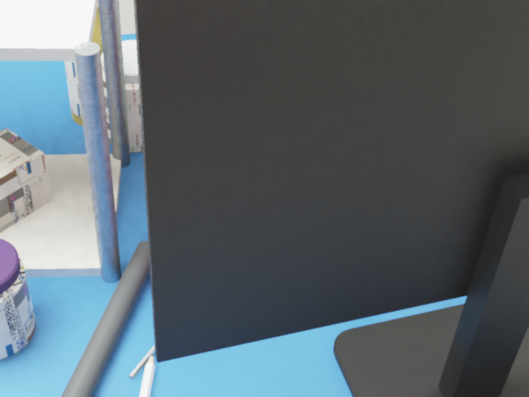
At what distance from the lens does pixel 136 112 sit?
103.0 cm

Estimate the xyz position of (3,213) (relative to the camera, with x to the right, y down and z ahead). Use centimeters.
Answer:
(-28.7, 1.7, 93.4)

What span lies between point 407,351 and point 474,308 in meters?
0.147

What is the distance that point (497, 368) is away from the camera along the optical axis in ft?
2.578

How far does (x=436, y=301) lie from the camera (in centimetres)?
73.0

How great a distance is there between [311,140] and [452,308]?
410 millimetres

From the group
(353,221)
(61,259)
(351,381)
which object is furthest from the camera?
(61,259)

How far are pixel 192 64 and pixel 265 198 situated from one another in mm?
128

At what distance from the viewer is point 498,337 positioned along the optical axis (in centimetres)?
74.9

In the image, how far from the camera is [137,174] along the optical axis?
1050 mm

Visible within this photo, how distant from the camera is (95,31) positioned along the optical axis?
102.6 cm

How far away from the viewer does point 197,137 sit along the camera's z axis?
0.530 metres

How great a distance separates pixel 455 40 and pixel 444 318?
422 millimetres

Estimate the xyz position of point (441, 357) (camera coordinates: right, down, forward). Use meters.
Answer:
(0.178, 0.160, 0.852)

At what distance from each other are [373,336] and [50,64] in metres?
0.637

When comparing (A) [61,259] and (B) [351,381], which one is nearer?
(B) [351,381]

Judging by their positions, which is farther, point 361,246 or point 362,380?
point 362,380

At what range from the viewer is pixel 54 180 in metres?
1.014

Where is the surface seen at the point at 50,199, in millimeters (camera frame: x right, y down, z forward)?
(-248, 1, 985)

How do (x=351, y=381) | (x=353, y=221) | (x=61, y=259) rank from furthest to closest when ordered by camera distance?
(x=61, y=259) > (x=351, y=381) > (x=353, y=221)

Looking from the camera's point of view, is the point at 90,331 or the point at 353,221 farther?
the point at 90,331

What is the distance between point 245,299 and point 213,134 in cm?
16.8

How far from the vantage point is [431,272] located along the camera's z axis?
700 millimetres
